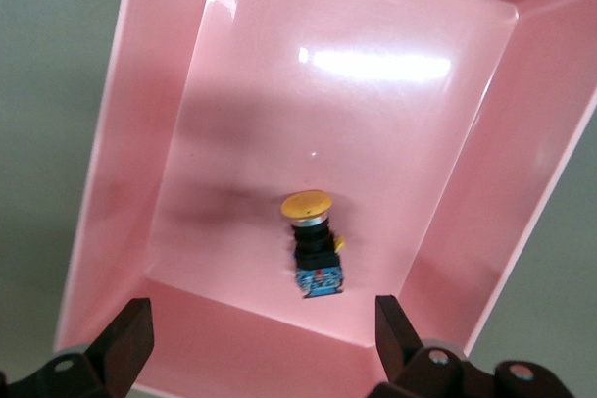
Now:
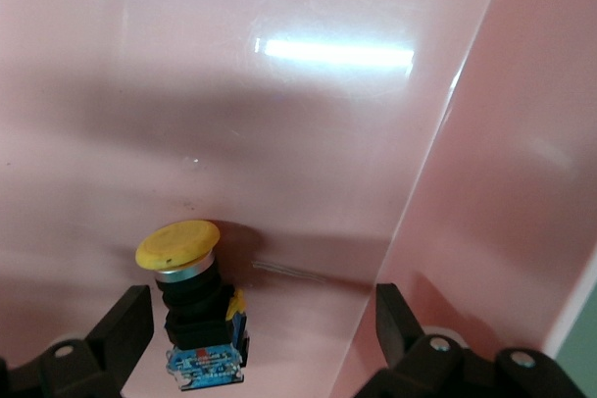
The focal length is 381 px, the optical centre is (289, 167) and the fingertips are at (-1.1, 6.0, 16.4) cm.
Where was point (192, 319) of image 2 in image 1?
[315, 250]
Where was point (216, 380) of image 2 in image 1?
[325, 291]
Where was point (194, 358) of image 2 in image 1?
[313, 276]
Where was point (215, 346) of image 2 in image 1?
[327, 268]
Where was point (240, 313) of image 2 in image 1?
[342, 249]
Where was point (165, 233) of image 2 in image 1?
[295, 199]
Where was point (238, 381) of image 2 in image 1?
[339, 292]
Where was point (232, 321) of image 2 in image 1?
[338, 253]
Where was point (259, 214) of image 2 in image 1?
[352, 187]
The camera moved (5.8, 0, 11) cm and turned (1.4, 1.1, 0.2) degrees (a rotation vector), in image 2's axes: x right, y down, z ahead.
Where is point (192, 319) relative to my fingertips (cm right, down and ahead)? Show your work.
Match in image 1: (315, 250)
Lens distortion: small
Without the rotation = (315, 250) rotated by (-1.4, -1.1, -0.2) degrees = (308, 260)
Parallax in x = 308 - 192 = 116 px
Pixels from centre = 308 - 289 = 19 px
Depth = (focal length × move right - pixels from centre × move ahead) / parallax = (381 × 5.8 - 19 × 11) / 116 = (2209.8 - 209) / 116 = 2000.8 / 116 = 17.2 cm
Right of the camera = (x - centre x) × depth / focal length = (192 - 289) × 17.2 / 381 = -4.4 cm
Down from the camera = (y - centre y) × depth / focal length = (319 - 167) × 17.2 / 381 = 6.9 cm
From the fingertips = (right, down, depth) - fingertips = (-4.4, 6.9, 17.2) - (-1.1, 6.0, 16.4) = (-3.3, 0.9, 0.8) cm
Would the fingertips close on that exact spot? maybe
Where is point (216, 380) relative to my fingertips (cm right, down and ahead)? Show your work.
Match in image 1: (325, 291)
Lens distortion: small
Without the rotation = (325, 291) rotated by (-1.4, -1.1, -0.2) degrees = (318, 301)
Parallax in x = 318 - 216 = 102 px
Pixels from centre = 318 - 289 = 29 px
Depth = (focal length × move right - pixels from centre × move ahead) / parallax = (381 × 5.8 - 29 × 11) / 102 = (2209.8 - 319) / 102 = 1890.8 / 102 = 18.5 cm
Right of the camera ≈ -3.6 cm
Down from the camera ≈ 10.5 cm
From the fingertips = (right, down, depth) - fingertips = (-3.6, 10.5, 18.5) - (-1.1, 6.0, 16.4) = (-2.5, 4.5, 2.1) cm
Would the fingertips close on that exact spot? no
